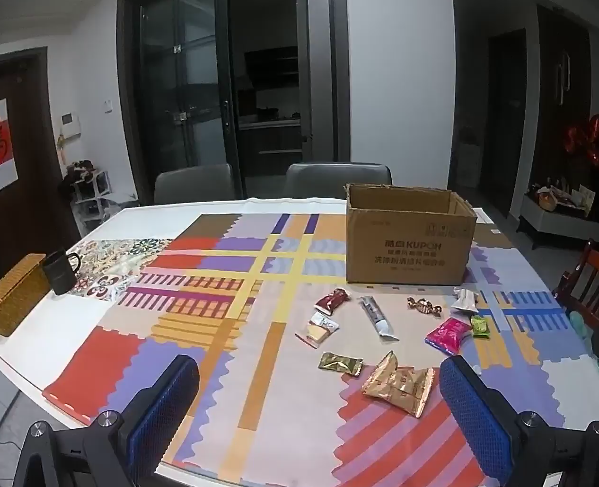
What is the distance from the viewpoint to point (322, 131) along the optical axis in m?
1.73

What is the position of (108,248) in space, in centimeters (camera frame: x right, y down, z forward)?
(-62.2, 0.0, 80.0)

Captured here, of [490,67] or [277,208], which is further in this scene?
[490,67]

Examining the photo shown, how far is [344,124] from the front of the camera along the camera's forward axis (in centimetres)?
153.7

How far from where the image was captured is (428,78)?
1.30 m

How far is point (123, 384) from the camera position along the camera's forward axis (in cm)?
35.6

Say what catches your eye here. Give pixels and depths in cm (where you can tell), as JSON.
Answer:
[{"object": "pink packet", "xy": [448, 333], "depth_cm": 37.9}, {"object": "open cardboard box", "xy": [410, 247], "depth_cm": 48.6}, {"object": "wicker box", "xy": [15, 293]}, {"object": "green packet", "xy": [481, 325], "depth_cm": 39.7}, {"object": "dark red packet", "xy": [333, 299], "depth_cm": 48.5}, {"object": "dark mug", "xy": [59, 271]}]

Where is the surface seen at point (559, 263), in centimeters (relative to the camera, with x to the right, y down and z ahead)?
(218.1, 9.4, 173.2)

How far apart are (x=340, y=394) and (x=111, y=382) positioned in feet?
1.18

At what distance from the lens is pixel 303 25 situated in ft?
4.86

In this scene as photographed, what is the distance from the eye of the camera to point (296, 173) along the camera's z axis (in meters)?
1.01

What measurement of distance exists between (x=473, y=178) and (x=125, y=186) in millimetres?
3875

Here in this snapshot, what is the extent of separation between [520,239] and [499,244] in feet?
6.79

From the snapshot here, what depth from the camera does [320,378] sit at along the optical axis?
362 millimetres

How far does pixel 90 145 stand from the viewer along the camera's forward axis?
181.9 centimetres

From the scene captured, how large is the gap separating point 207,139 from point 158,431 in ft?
6.62

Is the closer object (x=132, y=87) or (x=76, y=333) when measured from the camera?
(x=76, y=333)

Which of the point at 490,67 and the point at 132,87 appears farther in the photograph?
the point at 490,67
